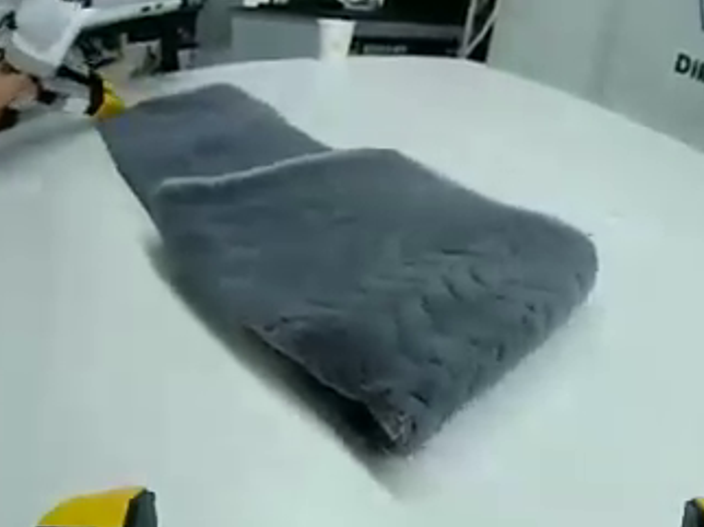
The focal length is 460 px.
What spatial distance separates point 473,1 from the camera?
2.45 meters

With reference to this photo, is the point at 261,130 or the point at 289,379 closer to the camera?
the point at 289,379

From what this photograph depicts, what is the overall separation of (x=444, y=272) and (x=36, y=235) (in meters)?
0.28

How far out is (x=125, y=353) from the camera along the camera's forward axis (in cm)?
19.7

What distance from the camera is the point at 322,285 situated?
21.0 cm

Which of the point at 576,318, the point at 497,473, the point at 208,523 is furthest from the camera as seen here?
the point at 576,318

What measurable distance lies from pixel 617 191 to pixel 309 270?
373 mm

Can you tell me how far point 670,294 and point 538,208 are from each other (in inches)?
5.14

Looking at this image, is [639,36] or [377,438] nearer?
[377,438]

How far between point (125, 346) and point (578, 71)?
9.151 ft

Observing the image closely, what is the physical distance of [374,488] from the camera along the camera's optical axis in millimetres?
151

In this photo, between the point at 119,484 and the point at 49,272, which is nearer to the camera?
the point at 119,484

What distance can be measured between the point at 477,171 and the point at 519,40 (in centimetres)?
259.3

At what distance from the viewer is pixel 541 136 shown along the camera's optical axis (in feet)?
1.83

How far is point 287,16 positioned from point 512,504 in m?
2.66

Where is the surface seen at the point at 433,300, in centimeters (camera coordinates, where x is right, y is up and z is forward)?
(3.5, -1.6, 19.5)

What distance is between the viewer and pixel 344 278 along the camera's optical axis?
0.21 m

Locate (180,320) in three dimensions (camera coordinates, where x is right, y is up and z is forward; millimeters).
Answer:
(-86, -27, 220)

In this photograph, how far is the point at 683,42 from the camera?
1.81 m

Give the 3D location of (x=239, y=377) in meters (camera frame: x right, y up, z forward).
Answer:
(-0.049, -0.048, 0.191)

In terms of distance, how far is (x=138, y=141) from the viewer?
41.0 centimetres

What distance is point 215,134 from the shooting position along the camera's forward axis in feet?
1.38

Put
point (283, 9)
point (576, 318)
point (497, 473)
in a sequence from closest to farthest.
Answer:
1. point (497, 473)
2. point (576, 318)
3. point (283, 9)
